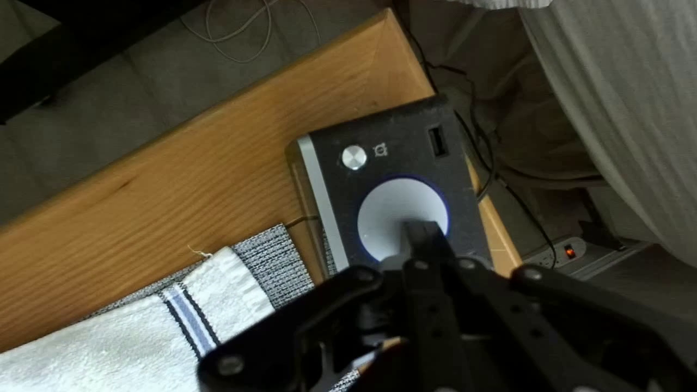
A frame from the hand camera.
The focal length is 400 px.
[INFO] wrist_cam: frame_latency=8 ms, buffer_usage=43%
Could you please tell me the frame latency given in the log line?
The frame latency is 8 ms.
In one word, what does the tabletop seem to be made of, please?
Wood
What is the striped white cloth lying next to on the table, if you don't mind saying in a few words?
A black device
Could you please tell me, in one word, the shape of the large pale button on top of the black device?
Round
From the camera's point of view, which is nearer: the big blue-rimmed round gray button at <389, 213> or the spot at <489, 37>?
The big blue-rimmed round gray button at <389, 213> is nearer the lens.
